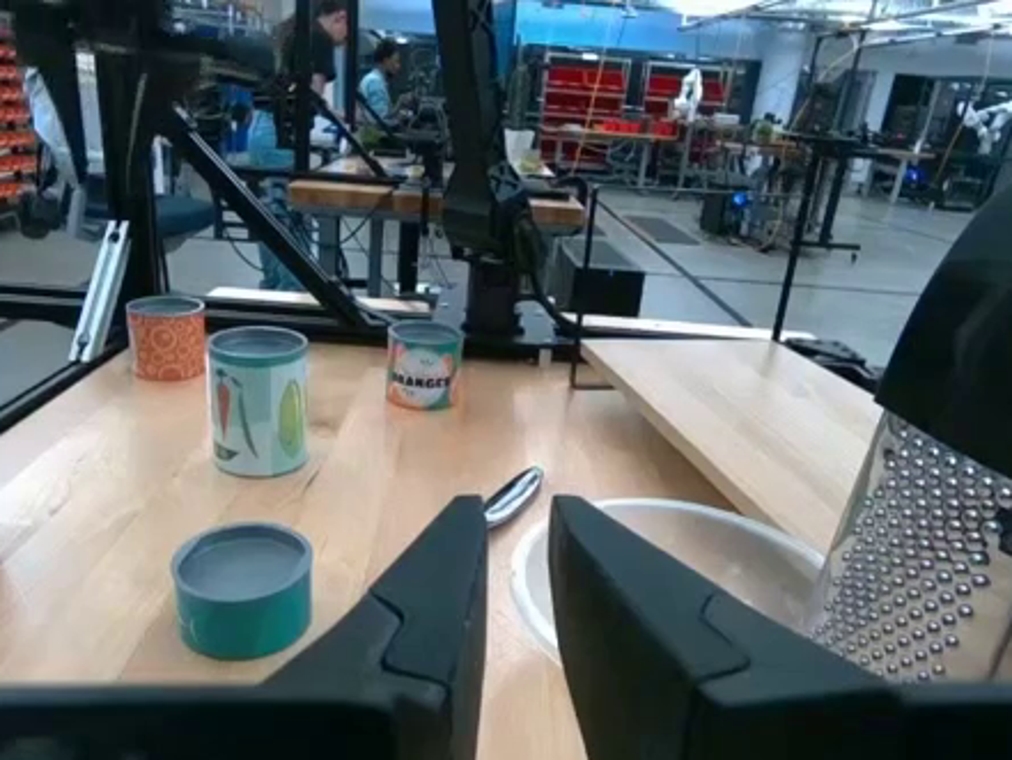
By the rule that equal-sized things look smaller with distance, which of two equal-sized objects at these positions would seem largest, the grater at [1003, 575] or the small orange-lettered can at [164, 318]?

The grater.

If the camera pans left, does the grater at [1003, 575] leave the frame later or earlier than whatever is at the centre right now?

Earlier.

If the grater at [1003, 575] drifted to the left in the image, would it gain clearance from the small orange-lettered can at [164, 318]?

No.

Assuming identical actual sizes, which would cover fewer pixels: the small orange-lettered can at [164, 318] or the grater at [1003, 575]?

The small orange-lettered can.

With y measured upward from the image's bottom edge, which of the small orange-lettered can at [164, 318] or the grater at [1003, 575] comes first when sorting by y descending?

The small orange-lettered can.

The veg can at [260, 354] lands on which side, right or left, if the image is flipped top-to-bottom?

Left.

